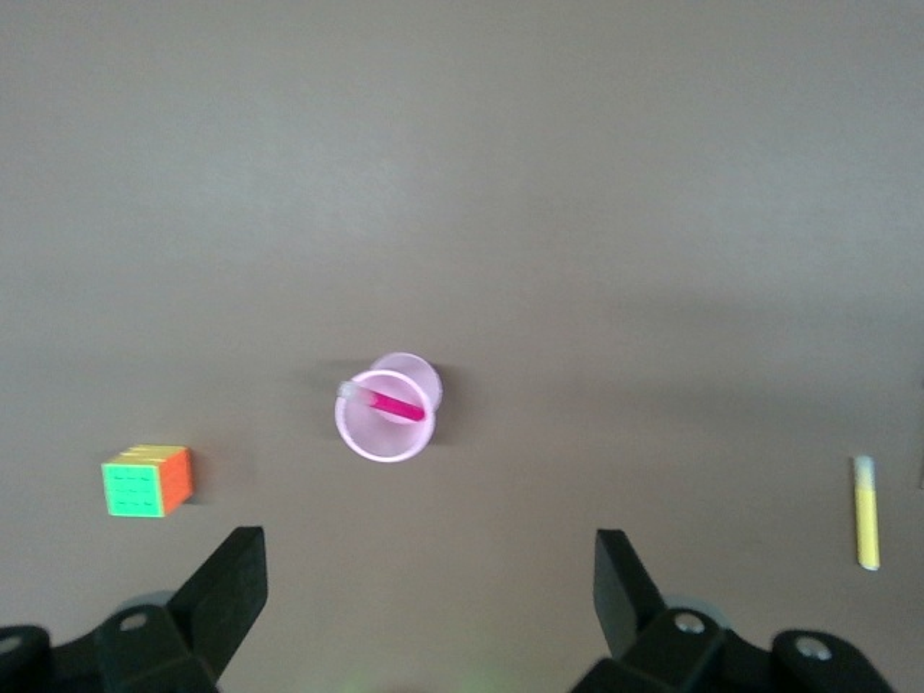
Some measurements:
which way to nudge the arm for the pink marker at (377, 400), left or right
Left
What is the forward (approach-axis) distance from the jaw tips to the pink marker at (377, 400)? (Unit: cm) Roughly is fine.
41 cm
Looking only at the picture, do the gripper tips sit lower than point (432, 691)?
No
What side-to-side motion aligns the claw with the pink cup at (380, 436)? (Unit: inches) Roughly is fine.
Left by 3 in
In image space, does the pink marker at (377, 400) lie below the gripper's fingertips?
No
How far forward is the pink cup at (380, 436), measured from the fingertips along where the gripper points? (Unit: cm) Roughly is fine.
40 cm
